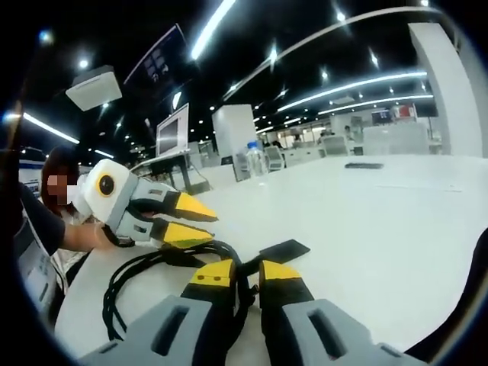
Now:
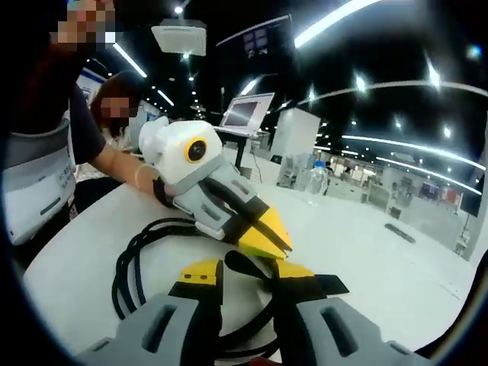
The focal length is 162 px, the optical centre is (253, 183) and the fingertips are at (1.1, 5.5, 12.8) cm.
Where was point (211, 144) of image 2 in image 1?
[115, 173]
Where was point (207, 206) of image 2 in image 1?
[137, 225]
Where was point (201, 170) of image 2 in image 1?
[121, 198]
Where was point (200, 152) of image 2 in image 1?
[109, 185]
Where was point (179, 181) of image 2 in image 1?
[109, 217]
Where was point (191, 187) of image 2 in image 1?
[122, 216]
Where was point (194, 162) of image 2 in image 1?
[109, 195]
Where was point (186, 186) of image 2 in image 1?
[117, 218]
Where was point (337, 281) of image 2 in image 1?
[295, 244]
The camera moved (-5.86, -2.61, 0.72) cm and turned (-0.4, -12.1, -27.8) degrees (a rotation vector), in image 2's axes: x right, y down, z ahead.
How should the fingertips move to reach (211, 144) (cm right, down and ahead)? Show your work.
Same point in image 1: (115, 173)
Lens distortion: too large to triangulate
Estimated depth ≈ 14.2 cm
Right of the camera ≈ -3.8 cm
Down from the camera ≈ -3.6 cm
Offset = (right, down, depth) − fingertips = (-3.8, -3.6, 14.2) − (1.1, 5.5, 12.8) = (-4.9, -9.1, 1.4) cm
Is that point where the fingertips would close? no
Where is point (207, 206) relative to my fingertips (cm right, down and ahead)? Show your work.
Same point in image 1: (137, 225)
Lens distortion: too large to triangulate
Estimated depth ≈ 15.7 cm
Right of the camera ≈ -4.6 cm
Down from the camera ≈ 2.3 cm
Offset = (right, down, depth) − fingertips = (-4.6, 2.3, 15.7) − (1.1, 5.5, 12.8) = (-5.7, -3.2, 2.9) cm
Is that point where the fingertips would close? no
